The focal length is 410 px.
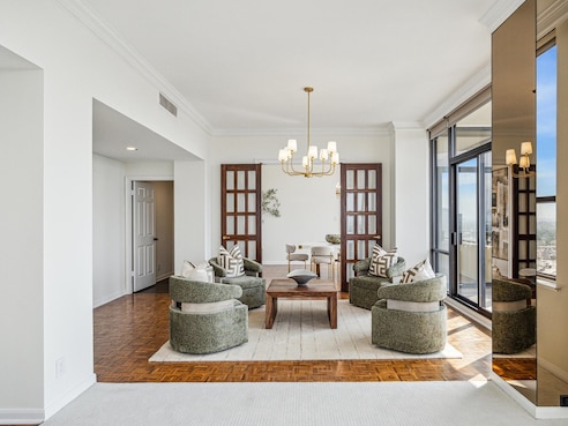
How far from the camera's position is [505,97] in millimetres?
3016

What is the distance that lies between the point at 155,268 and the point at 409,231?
5.11 meters

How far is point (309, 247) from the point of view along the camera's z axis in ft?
32.5

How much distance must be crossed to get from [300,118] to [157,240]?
13.4 feet

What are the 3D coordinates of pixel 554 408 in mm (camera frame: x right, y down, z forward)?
(1836, 1323, 2638)

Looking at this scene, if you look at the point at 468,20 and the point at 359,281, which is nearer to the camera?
the point at 468,20

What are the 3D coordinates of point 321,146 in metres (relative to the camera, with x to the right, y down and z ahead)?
(0.71, -1.24, 7.52)

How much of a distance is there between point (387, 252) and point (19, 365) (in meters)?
5.06

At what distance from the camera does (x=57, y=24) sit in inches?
116

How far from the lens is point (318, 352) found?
4.06m

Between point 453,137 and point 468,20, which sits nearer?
point 468,20

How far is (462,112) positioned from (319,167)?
608cm

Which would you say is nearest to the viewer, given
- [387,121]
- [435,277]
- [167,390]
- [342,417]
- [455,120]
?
[342,417]

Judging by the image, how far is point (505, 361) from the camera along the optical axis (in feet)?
9.93

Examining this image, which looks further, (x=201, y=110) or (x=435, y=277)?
(x=201, y=110)

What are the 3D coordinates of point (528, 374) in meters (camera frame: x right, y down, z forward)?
(1.71, 1.13, 2.74)

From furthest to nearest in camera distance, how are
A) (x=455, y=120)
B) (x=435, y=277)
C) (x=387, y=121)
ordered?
(x=387, y=121) > (x=455, y=120) > (x=435, y=277)

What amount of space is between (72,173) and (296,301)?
13.3 feet

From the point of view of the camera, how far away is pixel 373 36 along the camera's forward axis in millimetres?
3637

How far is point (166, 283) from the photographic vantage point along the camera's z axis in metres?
8.56

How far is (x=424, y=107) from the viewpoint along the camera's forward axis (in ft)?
19.7

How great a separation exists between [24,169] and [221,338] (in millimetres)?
2298

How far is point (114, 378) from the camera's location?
3.53 meters
